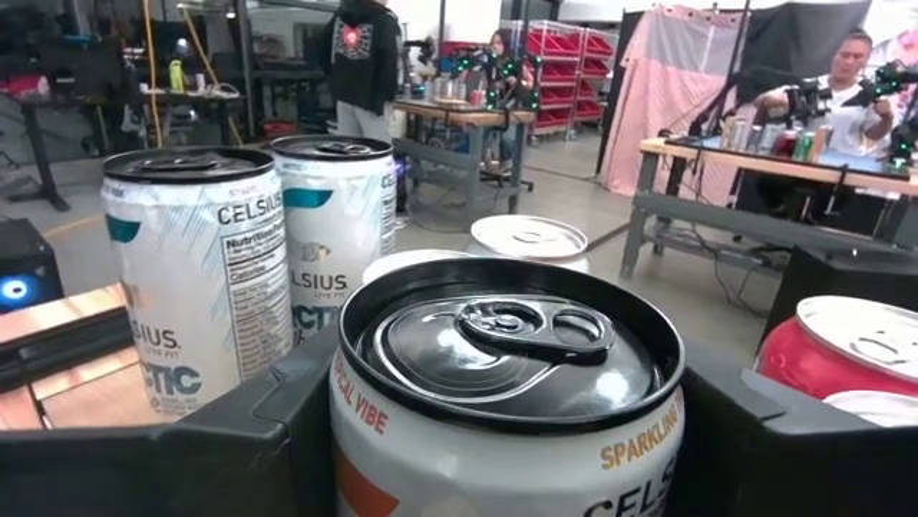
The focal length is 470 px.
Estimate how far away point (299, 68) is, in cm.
465.3
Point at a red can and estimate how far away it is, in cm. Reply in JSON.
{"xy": [842, 349], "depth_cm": 14.0}
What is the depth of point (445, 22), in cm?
386.2
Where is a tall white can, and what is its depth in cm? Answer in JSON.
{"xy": [192, 198], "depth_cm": 14.4}
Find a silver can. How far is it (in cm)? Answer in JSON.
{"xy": [527, 237], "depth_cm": 21.8}
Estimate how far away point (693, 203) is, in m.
2.44
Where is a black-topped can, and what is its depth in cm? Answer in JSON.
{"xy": [508, 414], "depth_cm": 5.9}
